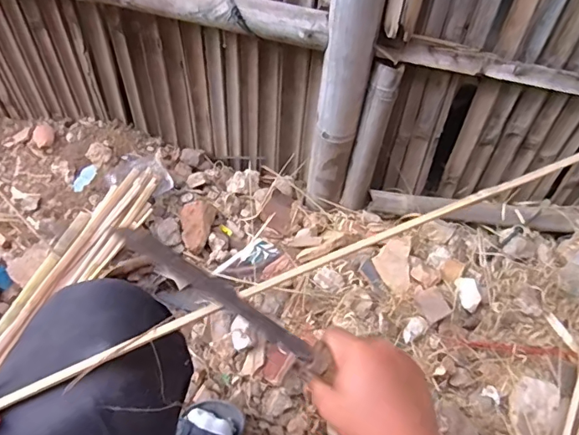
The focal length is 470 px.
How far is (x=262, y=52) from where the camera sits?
0.828 m

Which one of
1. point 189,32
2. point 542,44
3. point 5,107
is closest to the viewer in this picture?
point 542,44

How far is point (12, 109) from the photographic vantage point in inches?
41.02

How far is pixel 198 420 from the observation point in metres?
0.748

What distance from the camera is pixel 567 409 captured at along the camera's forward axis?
787 millimetres

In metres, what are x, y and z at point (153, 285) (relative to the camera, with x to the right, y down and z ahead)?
(-0.257, 0.129, 0.897)

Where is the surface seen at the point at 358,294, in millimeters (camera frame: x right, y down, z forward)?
(129, 145, 890)

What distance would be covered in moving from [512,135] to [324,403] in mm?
669

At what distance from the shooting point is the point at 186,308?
2.930ft

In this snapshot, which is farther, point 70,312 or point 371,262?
point 371,262

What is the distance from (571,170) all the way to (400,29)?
471 mm

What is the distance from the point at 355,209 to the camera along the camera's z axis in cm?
98.2

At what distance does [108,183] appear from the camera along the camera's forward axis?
3.102 feet

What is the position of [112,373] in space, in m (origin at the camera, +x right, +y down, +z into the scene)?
(-0.160, 0.141, 0.429)

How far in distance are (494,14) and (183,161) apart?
63.7 cm

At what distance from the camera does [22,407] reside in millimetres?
407

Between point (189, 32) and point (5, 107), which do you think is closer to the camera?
point (189, 32)

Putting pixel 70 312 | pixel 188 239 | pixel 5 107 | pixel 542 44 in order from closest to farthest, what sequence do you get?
1. pixel 70 312
2. pixel 542 44
3. pixel 188 239
4. pixel 5 107

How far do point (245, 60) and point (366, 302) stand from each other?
49.2cm

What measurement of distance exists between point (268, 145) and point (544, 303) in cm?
62.1

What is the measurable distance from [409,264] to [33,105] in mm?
865

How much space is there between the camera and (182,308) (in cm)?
89.3

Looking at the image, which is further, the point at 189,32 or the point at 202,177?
the point at 202,177
